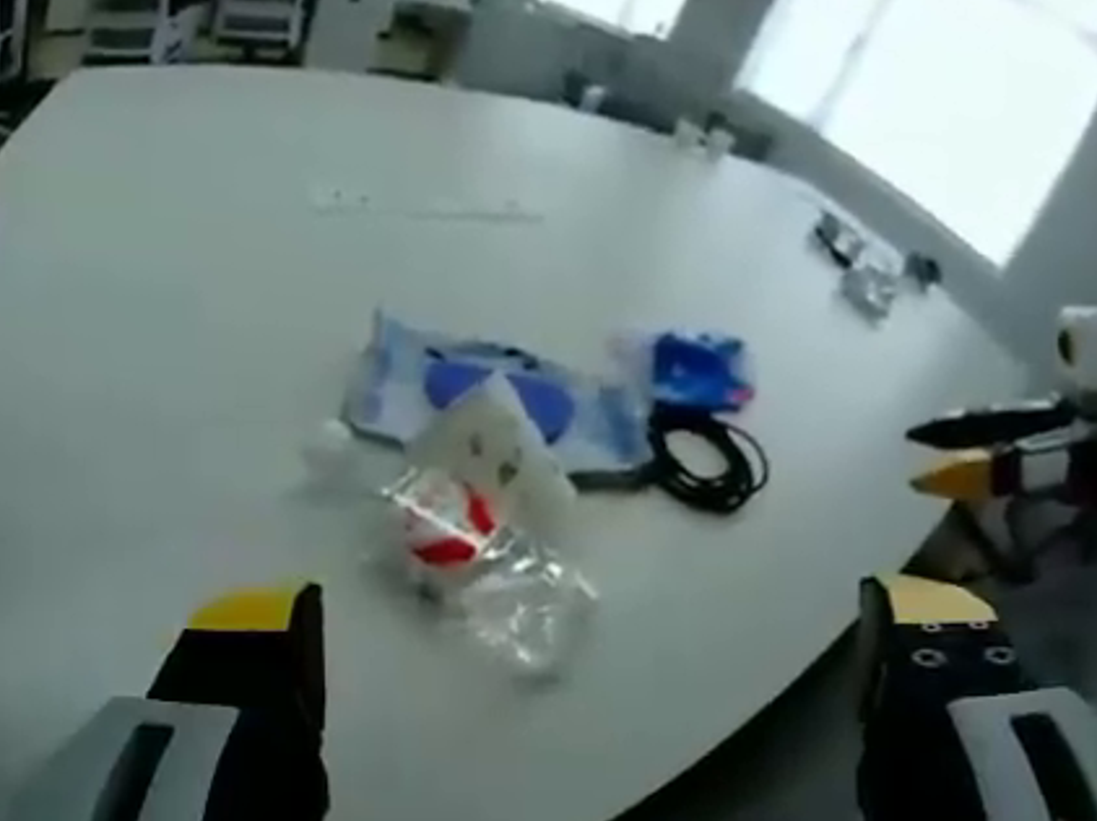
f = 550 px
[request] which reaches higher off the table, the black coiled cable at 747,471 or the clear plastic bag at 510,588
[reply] the clear plastic bag
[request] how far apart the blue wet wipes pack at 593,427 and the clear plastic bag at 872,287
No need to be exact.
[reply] 858 mm
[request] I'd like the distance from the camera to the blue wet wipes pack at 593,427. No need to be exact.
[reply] 413 mm
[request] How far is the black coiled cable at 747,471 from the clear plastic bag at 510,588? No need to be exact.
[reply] 263 mm
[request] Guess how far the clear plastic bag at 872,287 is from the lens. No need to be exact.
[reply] 1005 mm
